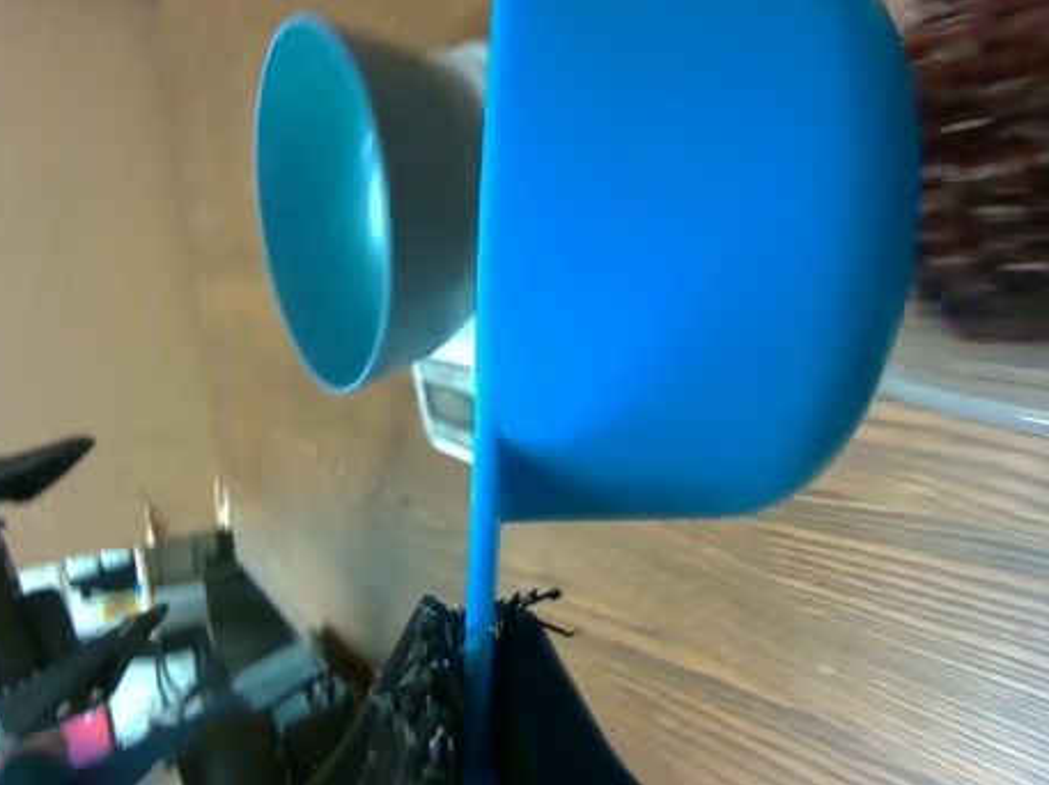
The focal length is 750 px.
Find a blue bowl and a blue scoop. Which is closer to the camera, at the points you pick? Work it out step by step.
Blue bowl: at (329, 221), depth ≈ 42.1 cm
Blue scoop: at (701, 171), depth ≈ 8.4 cm
Compare the depths: 8.4 < 42.1
Answer: blue scoop
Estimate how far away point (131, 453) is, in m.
1.064
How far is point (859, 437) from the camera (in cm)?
24.2
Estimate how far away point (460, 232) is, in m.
0.302
